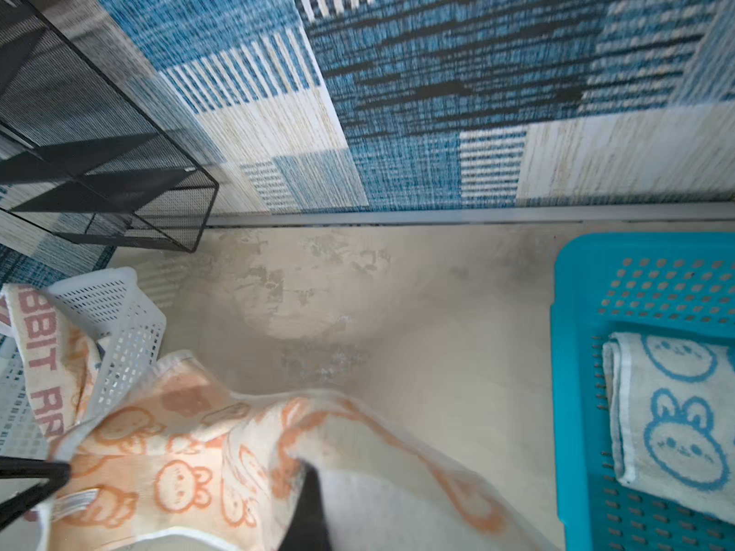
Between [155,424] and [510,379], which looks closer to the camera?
[155,424]

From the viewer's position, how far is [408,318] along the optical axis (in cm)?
40.4

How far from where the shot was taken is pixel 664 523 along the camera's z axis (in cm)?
27.1

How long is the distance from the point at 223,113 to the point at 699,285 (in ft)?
1.76

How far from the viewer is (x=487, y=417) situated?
13.21 inches

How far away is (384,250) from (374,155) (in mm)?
125

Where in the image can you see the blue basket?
[580, 381]

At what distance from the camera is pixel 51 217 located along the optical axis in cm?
59.6

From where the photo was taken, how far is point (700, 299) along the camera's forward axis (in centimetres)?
29.2

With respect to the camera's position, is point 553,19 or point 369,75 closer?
point 553,19

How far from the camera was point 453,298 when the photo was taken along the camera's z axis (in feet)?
1.31

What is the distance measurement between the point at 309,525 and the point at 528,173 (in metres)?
0.44

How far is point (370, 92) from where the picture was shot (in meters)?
0.35

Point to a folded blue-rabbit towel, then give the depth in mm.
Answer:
(689,429), 277 mm

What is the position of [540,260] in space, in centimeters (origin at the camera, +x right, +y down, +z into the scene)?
(20.5, -1.7, 39.3)

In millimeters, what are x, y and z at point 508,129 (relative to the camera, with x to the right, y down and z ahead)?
(155, -154, 363)

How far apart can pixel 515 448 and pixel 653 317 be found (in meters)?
0.17

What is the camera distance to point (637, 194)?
0.40 metres
